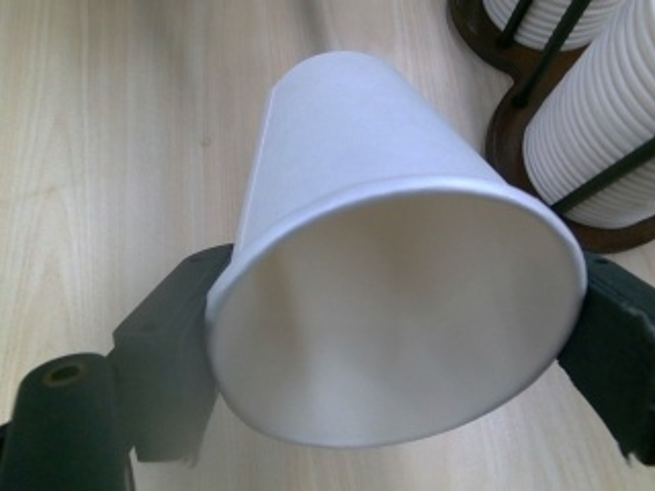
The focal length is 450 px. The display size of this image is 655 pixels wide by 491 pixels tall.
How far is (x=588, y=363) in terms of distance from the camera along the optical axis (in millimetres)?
82

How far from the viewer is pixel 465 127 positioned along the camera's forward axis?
0.24 meters

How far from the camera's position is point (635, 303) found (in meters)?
0.07

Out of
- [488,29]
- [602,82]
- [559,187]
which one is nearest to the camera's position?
[602,82]

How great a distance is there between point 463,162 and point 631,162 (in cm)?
11.7

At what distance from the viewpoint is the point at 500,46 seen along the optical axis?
23.9 cm

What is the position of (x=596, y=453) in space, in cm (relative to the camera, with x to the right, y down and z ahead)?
(12.3, 9.5, 19.5)

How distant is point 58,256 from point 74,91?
9.5cm

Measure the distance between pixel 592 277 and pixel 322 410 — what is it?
60 mm

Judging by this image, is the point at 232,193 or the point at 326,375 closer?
the point at 326,375

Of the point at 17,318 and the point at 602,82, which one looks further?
the point at 17,318

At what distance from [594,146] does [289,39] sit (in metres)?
0.17

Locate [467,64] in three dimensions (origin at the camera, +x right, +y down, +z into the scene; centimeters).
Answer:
(8.1, -10.5, 25.2)

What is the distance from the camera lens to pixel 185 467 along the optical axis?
19.9 centimetres

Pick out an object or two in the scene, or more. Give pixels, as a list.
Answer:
- single white paper cup (379,297)

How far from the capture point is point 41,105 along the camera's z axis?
25.0 centimetres

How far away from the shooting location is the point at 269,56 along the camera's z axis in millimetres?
256

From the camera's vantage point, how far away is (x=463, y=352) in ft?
0.32
